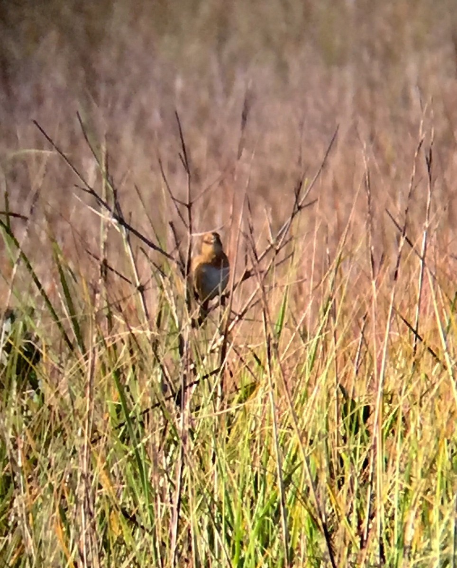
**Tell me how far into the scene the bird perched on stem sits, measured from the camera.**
Measured from the camera, the bird perched on stem is 138.5 cm away.

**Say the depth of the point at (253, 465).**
From the lens, the point at (253, 465) is about 102.2 cm away.

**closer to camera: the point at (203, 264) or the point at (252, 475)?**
Between the point at (203, 264) and the point at (252, 475), the one closer to the camera is the point at (252, 475).

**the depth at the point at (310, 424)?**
Measured from the camera, the point at (310, 424) is 99.8 cm away.

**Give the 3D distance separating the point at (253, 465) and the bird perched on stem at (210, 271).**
Taking depth into account, the point at (253, 465) and the bird perched on stem at (210, 271) are 41.0 cm apart.

